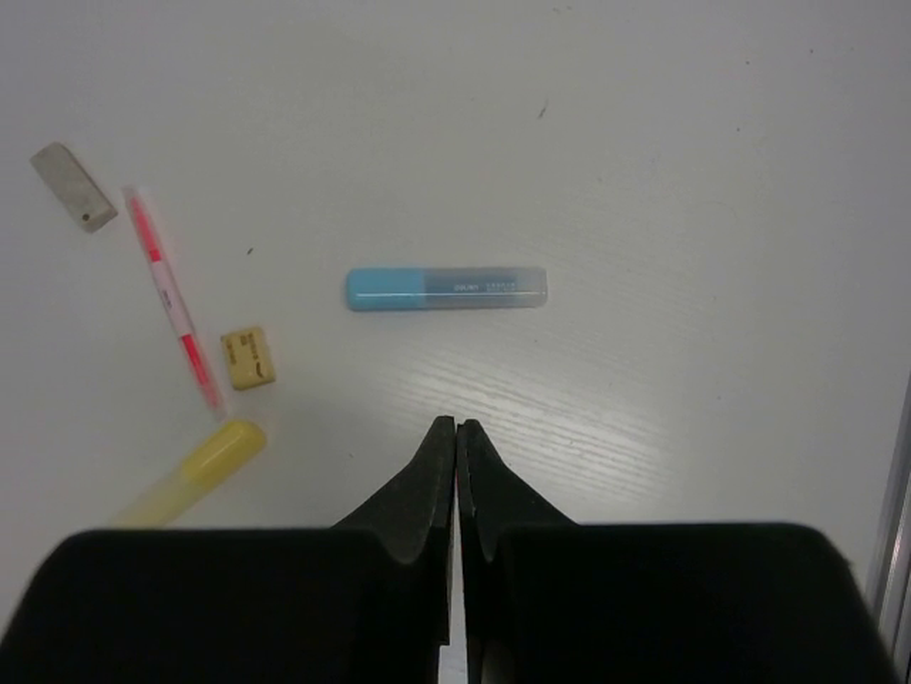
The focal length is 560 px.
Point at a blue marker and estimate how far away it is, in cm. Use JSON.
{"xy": [375, 288], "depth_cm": 32.1}
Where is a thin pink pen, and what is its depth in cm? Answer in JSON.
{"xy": [162, 277], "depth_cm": 33.0}
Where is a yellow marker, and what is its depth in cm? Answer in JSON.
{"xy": [238, 441], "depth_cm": 31.1}
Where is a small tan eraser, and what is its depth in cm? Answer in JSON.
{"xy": [248, 359], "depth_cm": 31.7}
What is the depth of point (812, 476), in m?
0.332
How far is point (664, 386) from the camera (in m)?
0.336
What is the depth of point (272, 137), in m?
0.348
